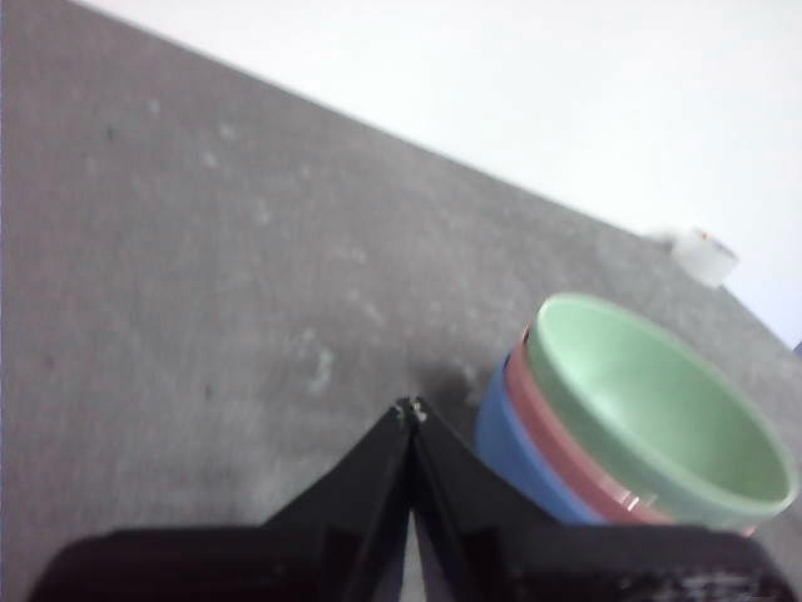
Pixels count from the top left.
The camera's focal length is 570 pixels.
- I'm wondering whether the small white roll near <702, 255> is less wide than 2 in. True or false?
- false
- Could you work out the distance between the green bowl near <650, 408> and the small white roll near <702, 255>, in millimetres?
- approx. 801 mm
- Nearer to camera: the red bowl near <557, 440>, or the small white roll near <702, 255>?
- the red bowl
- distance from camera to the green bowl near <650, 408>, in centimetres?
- approx. 36.6 cm
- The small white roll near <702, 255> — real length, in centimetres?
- approx. 11.9 cm
